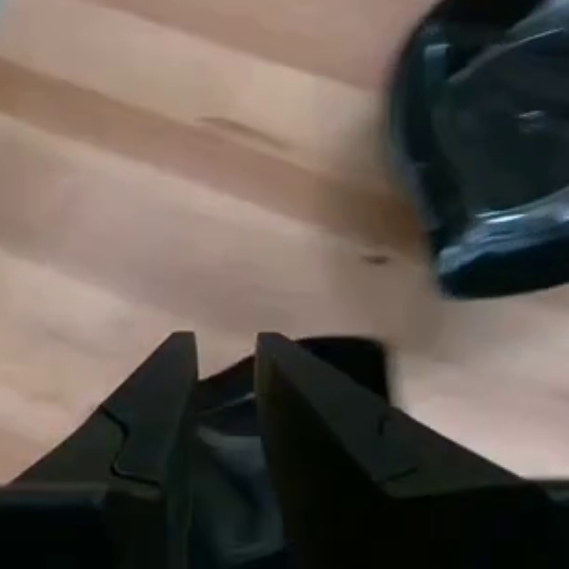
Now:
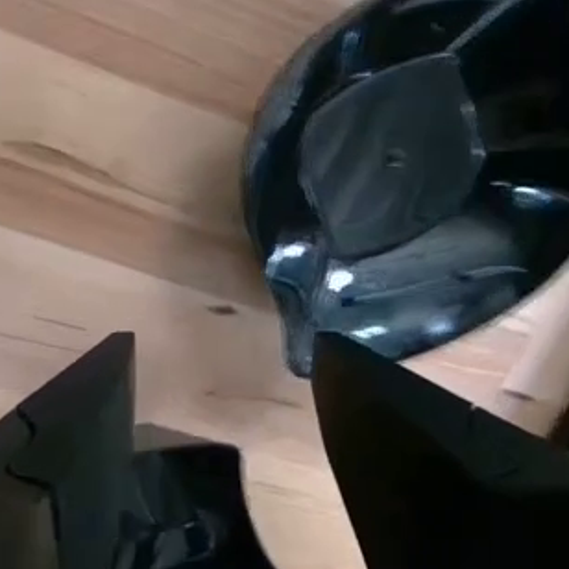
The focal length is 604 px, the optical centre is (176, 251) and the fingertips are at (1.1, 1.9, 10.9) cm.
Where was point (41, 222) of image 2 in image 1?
[226, 179]
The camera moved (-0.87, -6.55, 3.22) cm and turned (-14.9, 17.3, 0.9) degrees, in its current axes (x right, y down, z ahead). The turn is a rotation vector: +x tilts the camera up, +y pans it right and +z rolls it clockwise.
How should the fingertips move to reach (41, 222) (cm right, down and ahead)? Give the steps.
In image 1: (226, 179)
Lens distortion: small
Corrected for the turn = (226, 179) rotated by (14.9, -17.3, -0.9) degrees = (35, 6)
Parallax in y = 6 - 222 = -216 px
Pixels from centre = 6 - 251 = -245 px
Depth = (focal length * move down - pixels from centre * move ahead) / parallax = (604 * (-6.55) - (-245) * 3.22) / (-216) = (-3956.2 - (-788.9)) / (-216) = -3167.3 / (-216) = 14.7 cm
Right of the camera = (x - centre x) * depth / focal length = (41 - 176) * 14.7 / 604 = -3.3 cm
Down from the camera = (y - centre y) * depth / focal length = (222 - 251) * 14.7 / 604 = -0.7 cm
Offset = (right, down, depth) - fingertips = (-3.3, -0.7, 14.7) - (1.1, 1.9, 10.9) = (-4.4, -2.6, 3.8) cm
If I closed now, would that point be between the fingertips? no
